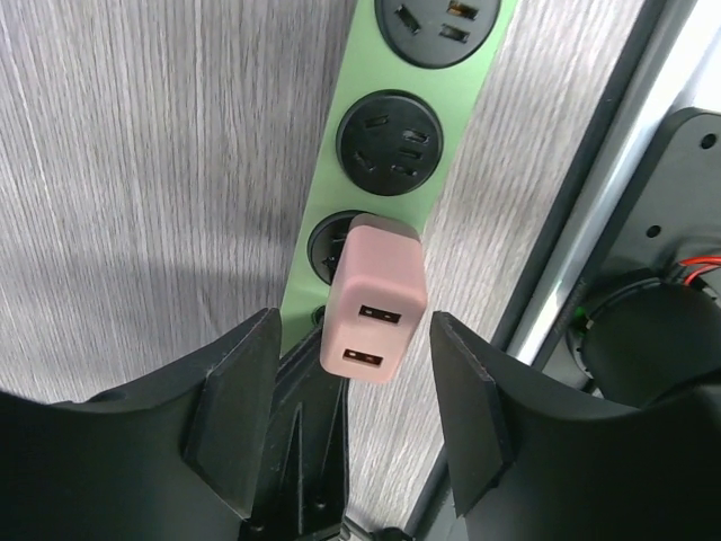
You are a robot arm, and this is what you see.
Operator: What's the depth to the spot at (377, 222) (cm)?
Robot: 15.5 cm
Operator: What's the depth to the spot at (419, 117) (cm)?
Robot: 14.4 cm
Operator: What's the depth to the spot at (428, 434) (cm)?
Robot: 28.5 cm
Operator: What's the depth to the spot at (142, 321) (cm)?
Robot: 23.2 cm
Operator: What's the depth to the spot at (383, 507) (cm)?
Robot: 33.3 cm
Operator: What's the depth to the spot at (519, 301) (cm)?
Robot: 23.2 cm
